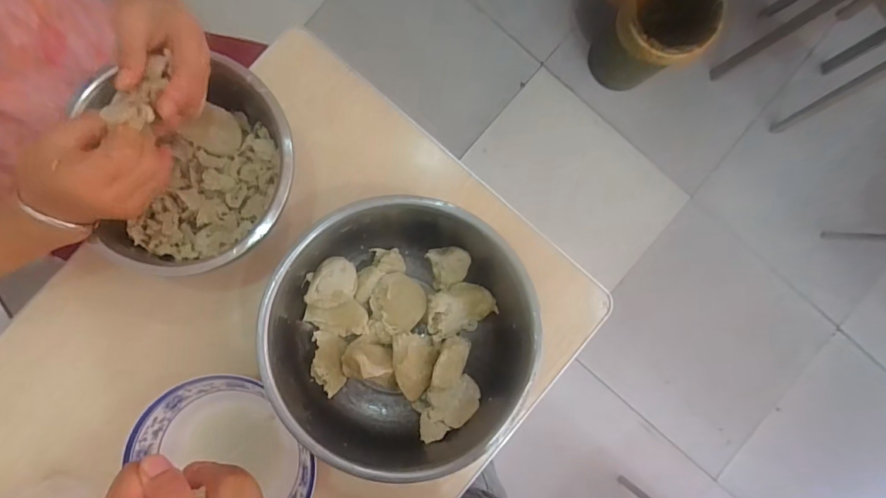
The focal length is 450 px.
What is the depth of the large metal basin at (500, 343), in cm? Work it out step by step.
Endpoints: (397, 195), (397, 484)
Physical size ≈ 32.1 cm
Apparent size = 484 − 195 = 289 px
Distance from the camera = focal length × physical size ÷ apparent size = 450 × 32.1 ÷ 289 = 50.0 cm
